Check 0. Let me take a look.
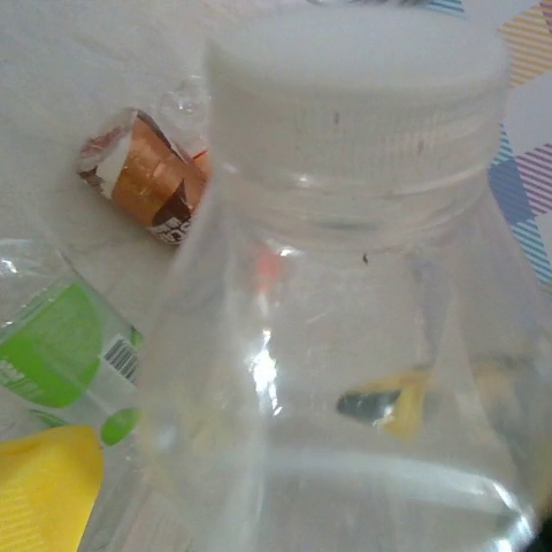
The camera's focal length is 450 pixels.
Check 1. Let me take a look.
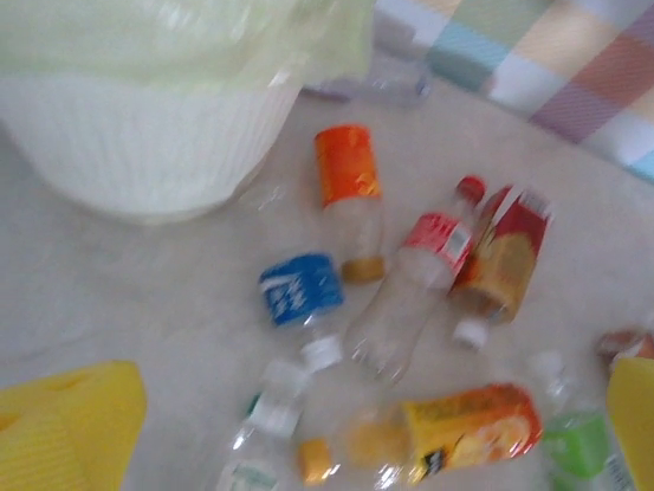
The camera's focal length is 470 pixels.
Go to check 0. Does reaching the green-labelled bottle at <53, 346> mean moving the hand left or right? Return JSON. {"result": "left"}
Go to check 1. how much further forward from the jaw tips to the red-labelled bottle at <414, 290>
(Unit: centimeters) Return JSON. {"result_cm": 28.7}
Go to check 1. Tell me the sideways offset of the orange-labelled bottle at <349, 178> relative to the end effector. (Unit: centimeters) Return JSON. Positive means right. {"right_cm": -2.1}
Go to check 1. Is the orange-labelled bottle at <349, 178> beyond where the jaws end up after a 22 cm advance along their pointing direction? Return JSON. {"result": true}
